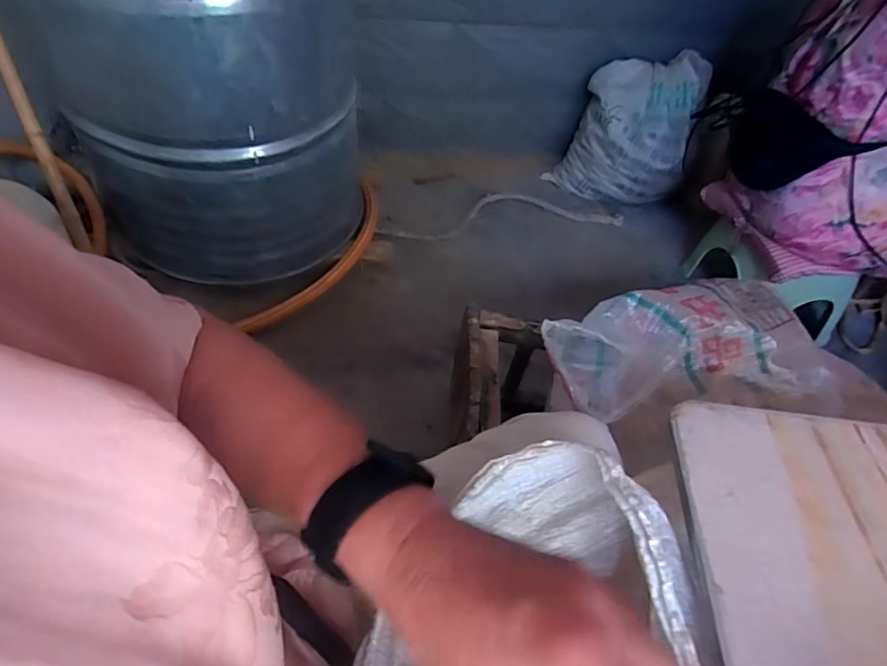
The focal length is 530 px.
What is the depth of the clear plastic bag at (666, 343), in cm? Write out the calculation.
Edges: (553, 367), (803, 329)
Real size ≈ 29.9 cm
Apparent size = √((803 − 553)² + (367 − 329)²) = 253 px
Depth = focal length × real size ÷ apparent size = 530 × 29.9 ÷ 253 = 62.6 cm
